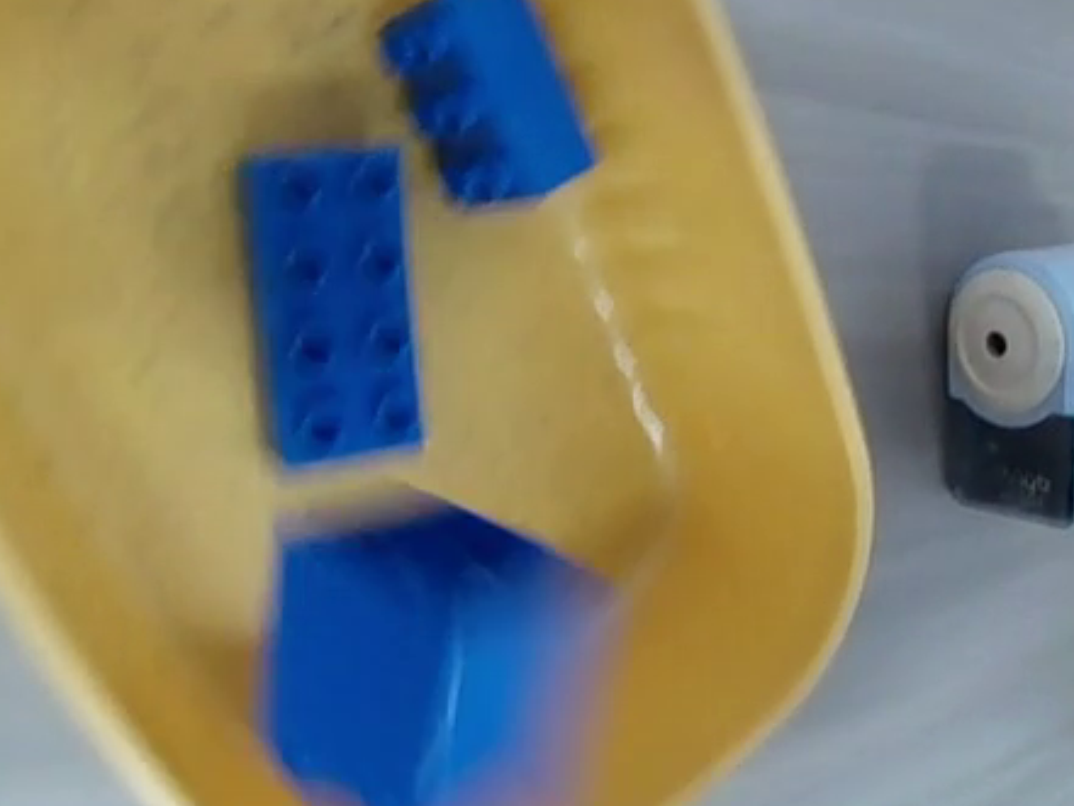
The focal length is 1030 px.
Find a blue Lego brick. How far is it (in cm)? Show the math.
Location: (322, 208)
Edge pixels: (318, 152), (343, 455)
Size in pixels = √((343 - 318)² + (455 - 152)²) = 304 px
Real size ≈ 6.1 cm
Depth = focal length · real size / size in pixels = 1030 · 6.1 / 304 = 20.7 cm
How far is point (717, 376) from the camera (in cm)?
24.5
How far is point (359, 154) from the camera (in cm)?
20.0
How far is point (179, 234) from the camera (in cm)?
20.3
